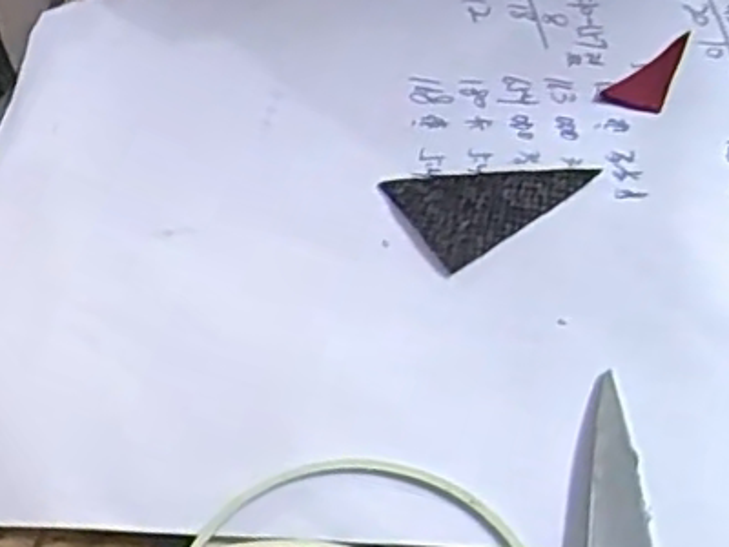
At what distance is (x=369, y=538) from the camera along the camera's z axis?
160 mm

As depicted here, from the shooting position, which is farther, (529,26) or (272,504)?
(529,26)

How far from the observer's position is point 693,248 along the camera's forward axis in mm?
178

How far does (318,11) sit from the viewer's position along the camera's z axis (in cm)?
22.0

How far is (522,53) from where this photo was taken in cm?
20.6

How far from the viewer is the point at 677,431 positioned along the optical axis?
0.534 feet

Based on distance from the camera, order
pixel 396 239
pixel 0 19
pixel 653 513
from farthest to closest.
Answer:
pixel 0 19, pixel 396 239, pixel 653 513

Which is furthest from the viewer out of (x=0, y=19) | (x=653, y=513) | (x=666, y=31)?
(x=0, y=19)

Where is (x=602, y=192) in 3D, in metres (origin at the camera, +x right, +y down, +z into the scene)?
(0.043, -0.015, 0.186)

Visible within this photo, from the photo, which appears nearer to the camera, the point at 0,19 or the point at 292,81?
the point at 292,81

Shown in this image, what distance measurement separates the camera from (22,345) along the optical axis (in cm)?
18.5

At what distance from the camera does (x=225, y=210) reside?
19.4 centimetres

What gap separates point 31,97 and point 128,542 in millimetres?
105

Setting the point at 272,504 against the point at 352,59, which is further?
the point at 352,59

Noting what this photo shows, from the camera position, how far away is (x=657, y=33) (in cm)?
20.7

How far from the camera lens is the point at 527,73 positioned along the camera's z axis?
204mm

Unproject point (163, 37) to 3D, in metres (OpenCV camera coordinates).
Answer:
(-0.044, -0.051, 0.224)

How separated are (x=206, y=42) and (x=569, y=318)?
0.10 metres

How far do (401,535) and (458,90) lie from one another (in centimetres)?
8.9

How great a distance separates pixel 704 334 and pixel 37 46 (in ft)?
0.53

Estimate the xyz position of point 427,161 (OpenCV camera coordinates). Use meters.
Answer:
(0.012, -0.021, 0.193)

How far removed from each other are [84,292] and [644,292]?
0.10 meters

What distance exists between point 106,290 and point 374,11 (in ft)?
0.27
